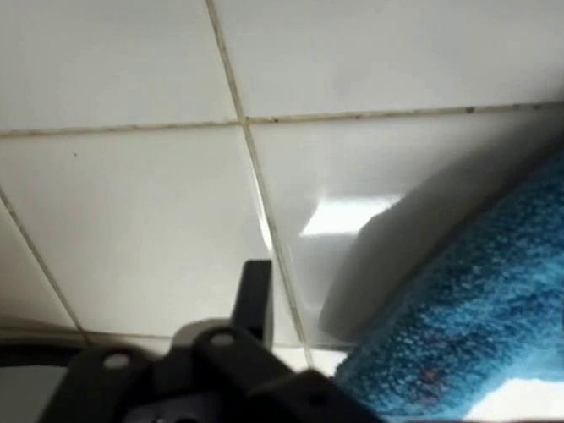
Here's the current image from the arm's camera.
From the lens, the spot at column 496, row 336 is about 18.3 centimetres away.
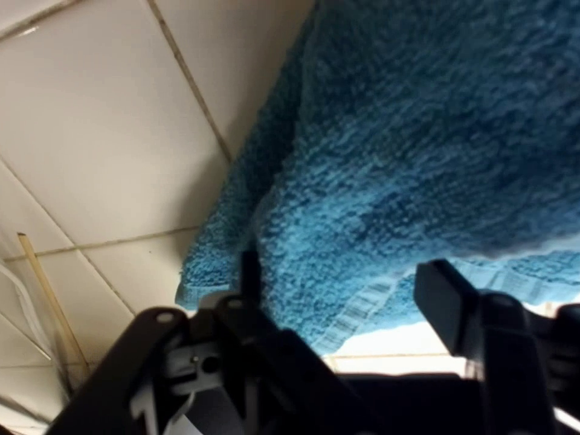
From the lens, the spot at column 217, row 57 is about 15.4 centimetres away.
